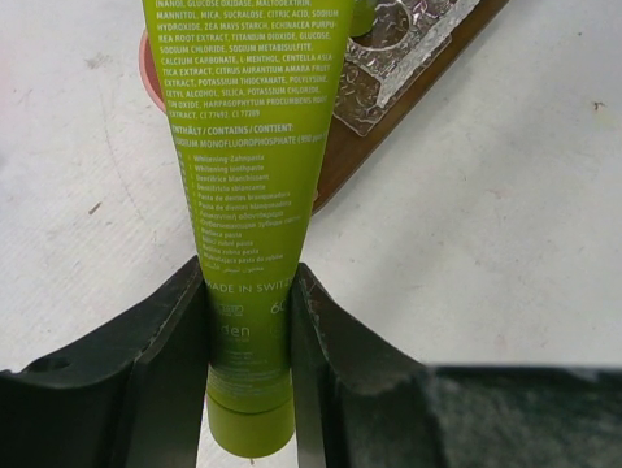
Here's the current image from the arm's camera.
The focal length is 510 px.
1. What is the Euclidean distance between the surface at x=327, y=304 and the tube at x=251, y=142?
Approximately 3.7 cm.
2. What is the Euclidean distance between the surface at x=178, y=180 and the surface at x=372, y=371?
Approximately 32.4 cm.
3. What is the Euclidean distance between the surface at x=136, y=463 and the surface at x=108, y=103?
Approximately 37.9 cm.
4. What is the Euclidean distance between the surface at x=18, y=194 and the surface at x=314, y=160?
Approximately 34.6 cm.
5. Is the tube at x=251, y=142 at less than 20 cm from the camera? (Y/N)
Y.
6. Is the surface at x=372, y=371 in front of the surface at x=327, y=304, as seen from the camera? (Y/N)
Y.
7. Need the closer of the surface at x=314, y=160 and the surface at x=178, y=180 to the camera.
The surface at x=314, y=160.
